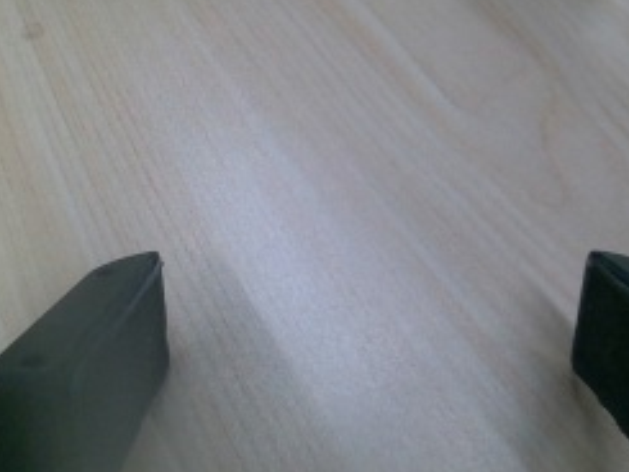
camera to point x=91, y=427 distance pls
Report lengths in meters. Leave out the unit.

0.065

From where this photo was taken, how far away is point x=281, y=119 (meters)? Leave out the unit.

0.133

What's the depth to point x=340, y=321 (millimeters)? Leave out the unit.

108

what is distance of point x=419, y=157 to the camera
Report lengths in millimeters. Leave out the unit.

127

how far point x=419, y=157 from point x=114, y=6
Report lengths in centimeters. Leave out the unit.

9.4

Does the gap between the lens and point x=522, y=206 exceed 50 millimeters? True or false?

true

